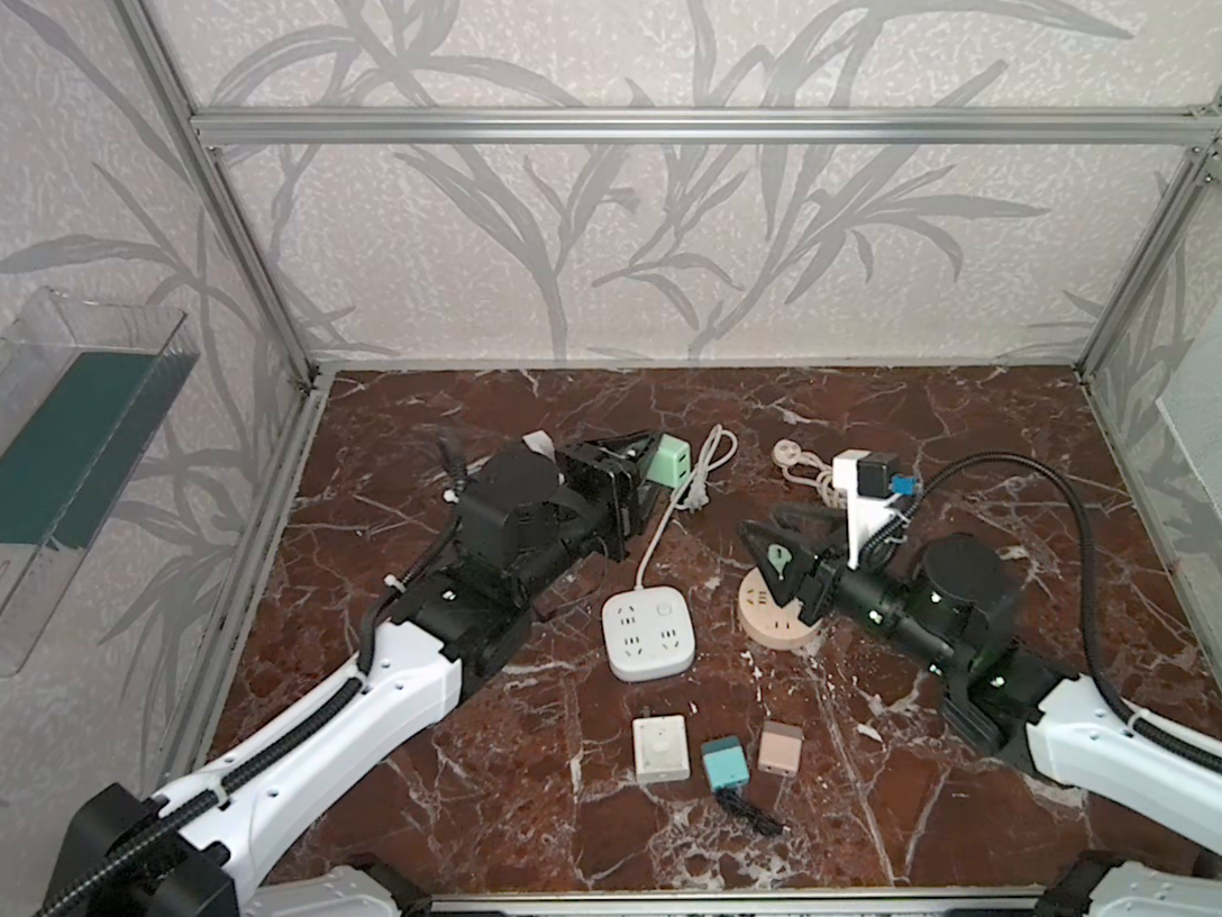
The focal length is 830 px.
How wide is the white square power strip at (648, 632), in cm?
10.1
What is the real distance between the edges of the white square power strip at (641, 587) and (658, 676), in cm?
10.3
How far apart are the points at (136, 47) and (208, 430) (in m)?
0.438
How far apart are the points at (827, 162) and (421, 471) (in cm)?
66.6
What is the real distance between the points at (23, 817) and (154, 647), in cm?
21.3
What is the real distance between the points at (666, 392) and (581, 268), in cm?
21.8
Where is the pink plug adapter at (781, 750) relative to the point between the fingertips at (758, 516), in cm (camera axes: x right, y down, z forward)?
3.6, 25.4, 10.9
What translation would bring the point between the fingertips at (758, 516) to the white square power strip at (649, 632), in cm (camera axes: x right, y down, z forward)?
-10.2, 14.8, 18.1
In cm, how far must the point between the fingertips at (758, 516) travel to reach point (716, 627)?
26.4
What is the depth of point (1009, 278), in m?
1.176
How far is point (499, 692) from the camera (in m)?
0.922
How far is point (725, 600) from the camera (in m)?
0.993
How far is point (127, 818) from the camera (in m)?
0.417
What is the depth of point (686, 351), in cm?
127.5
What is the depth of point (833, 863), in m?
0.807
